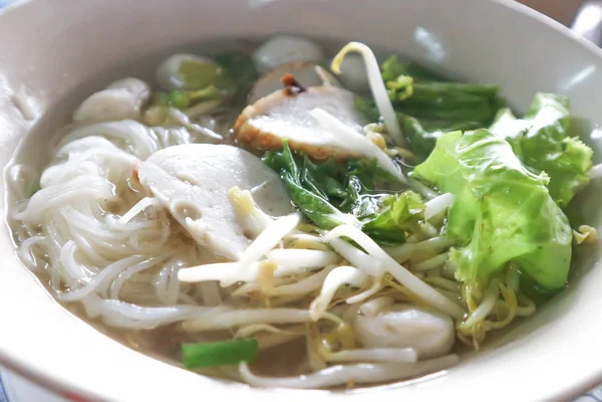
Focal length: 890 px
Question: Say which is nearer to the lens: the noodle soup seen at (302, 213) or the chopped green onion seen at (219, 353).
Answer: Of the chopped green onion seen at (219, 353) and the noodle soup seen at (302, 213), the one nearer the lens is the chopped green onion.

Question: Figure out the length of the noodle soup seen at (302, 213). (in inches)
Answer: Measured along its longest side, the noodle soup seen at (302, 213) is about 7 inches.

Question: Which has the larger distance to the camera, the sliced fish ball seen at (211, 188) or the leafy green vegetable seen at (498, 210)?
Answer: Between the sliced fish ball seen at (211, 188) and the leafy green vegetable seen at (498, 210), the greater distance from the camera belongs to the sliced fish ball.

